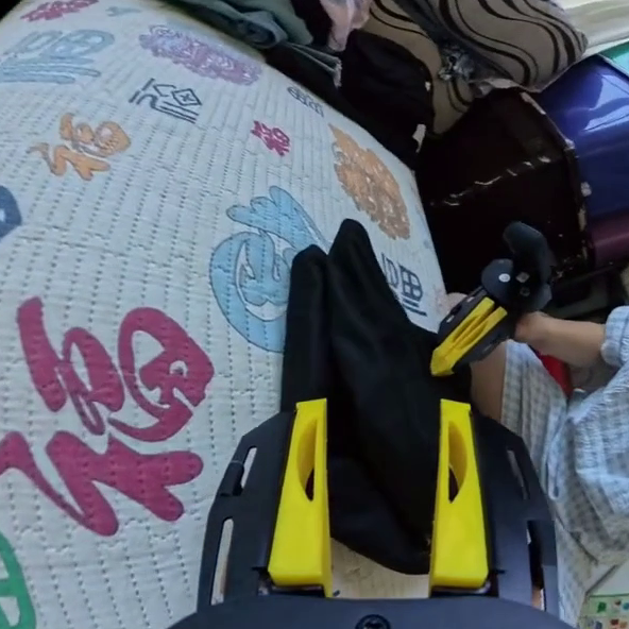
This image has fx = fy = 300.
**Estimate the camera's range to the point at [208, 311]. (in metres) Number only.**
0.189

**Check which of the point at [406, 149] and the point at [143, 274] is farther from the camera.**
point at [406, 149]

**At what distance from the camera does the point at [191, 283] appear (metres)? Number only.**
0.189

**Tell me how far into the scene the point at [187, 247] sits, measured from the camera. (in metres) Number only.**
0.197

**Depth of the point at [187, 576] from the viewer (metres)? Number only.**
0.110

